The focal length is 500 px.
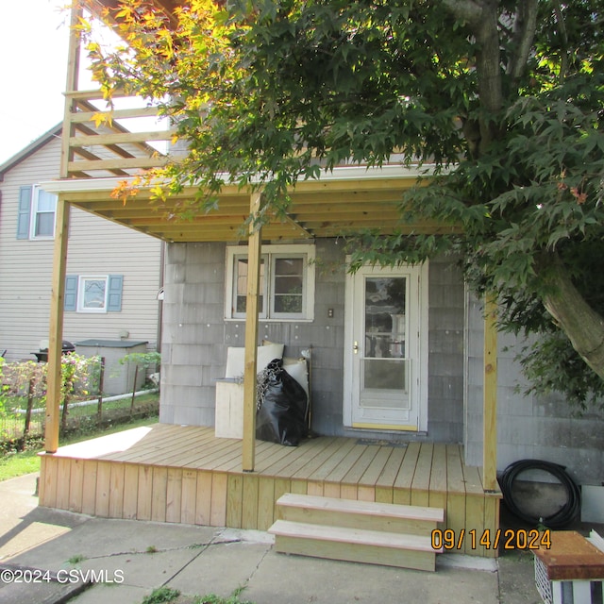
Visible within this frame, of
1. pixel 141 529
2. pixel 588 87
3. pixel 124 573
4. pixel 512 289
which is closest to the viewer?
pixel 588 87

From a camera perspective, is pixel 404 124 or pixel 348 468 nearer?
pixel 404 124

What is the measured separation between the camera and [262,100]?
2432 millimetres

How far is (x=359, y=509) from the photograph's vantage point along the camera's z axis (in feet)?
11.8

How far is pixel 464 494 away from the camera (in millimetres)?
3584

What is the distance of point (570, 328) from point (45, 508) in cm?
445

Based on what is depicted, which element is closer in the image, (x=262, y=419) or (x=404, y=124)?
(x=404, y=124)

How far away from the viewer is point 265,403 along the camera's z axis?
16.6ft

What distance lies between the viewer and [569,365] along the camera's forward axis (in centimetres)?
279

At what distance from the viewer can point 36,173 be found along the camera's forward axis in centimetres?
1216

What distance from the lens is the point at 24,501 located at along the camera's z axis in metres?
4.58

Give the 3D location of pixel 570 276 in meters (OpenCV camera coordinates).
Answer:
(1.13, -0.11, 2.12)

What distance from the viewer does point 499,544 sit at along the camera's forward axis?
11.9 feet

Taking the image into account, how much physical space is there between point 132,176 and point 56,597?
10.4ft

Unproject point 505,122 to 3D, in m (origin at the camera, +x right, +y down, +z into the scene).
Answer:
(0.88, -0.77, 2.17)

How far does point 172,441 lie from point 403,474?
242 cm

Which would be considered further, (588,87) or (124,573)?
(124,573)

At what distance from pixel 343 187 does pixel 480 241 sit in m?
2.06

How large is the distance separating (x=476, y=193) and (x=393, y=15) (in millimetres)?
793

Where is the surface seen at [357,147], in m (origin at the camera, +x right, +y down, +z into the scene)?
(0.23, -0.63, 2.07)

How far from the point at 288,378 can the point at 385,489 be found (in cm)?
174

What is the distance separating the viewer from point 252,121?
2.45 meters

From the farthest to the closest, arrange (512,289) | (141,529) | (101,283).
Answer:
1. (101,283)
2. (141,529)
3. (512,289)
